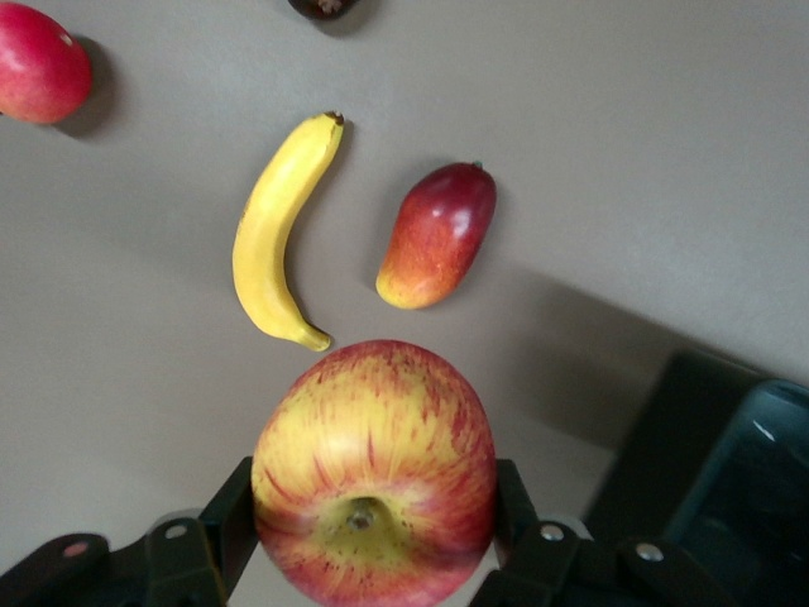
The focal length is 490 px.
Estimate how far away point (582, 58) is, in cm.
36.4
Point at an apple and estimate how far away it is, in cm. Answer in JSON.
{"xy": [374, 474], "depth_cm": 11.8}
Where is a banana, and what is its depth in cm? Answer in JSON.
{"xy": [285, 183], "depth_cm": 36.8}
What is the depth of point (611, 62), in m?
0.363
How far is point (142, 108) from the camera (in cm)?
40.4
